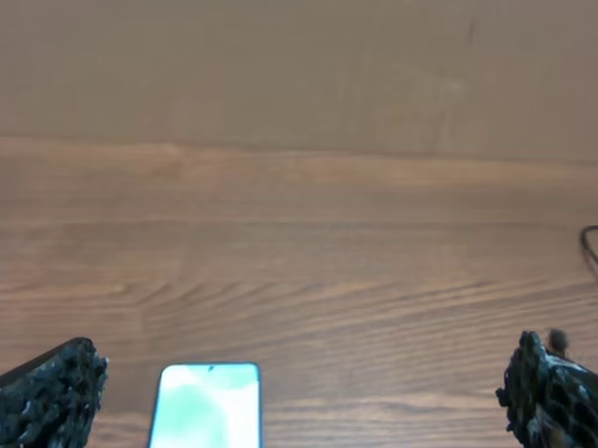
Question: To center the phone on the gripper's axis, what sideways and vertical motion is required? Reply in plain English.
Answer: That's 7 cm to the left and 19 cm down.

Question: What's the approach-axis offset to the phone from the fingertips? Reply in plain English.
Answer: Approximately 15 cm.

